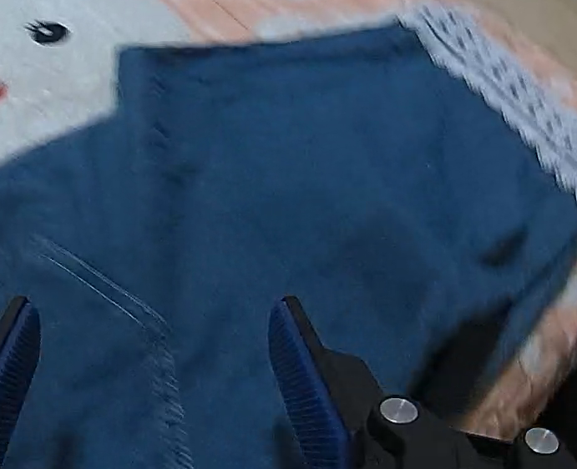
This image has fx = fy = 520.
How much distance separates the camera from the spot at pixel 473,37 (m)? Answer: ~0.362 meters.
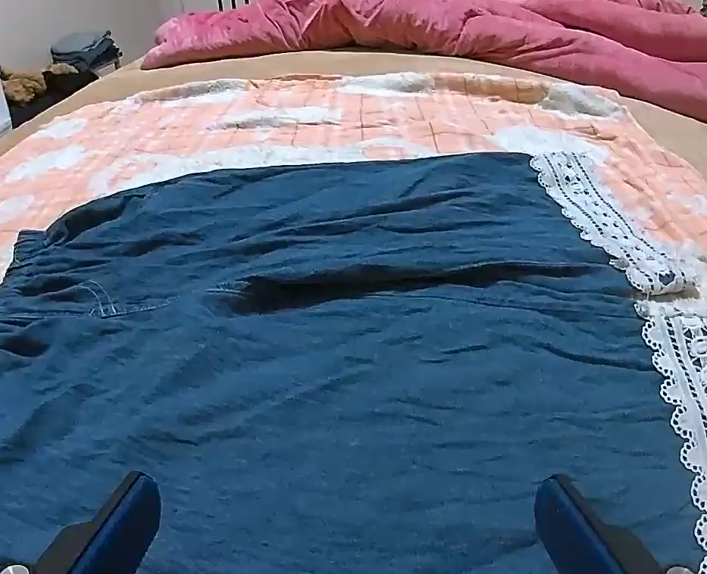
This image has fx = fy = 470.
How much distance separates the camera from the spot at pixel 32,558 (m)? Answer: ~0.137 meters.
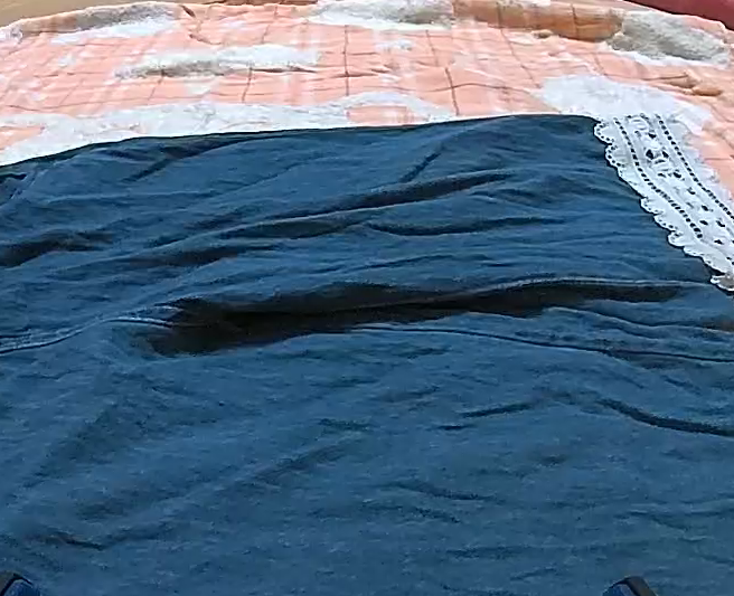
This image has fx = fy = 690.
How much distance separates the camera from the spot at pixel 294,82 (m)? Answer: ~0.502 meters.
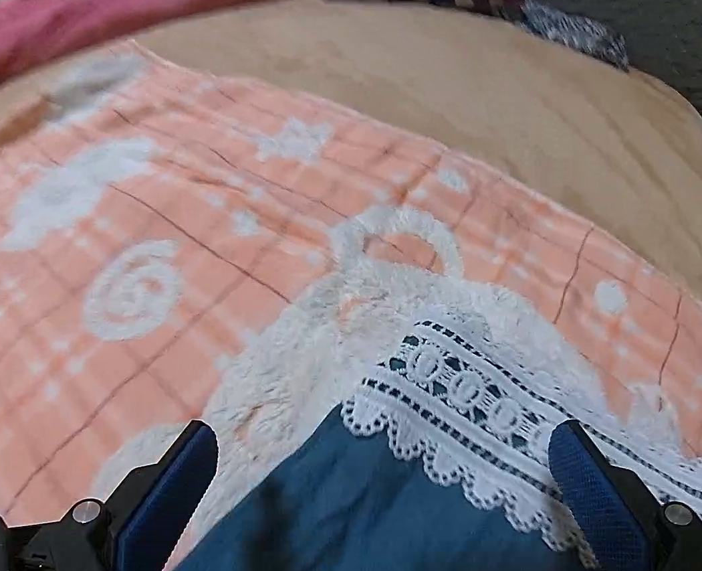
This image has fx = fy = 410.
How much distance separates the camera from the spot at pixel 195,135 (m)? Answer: ~0.293 meters.
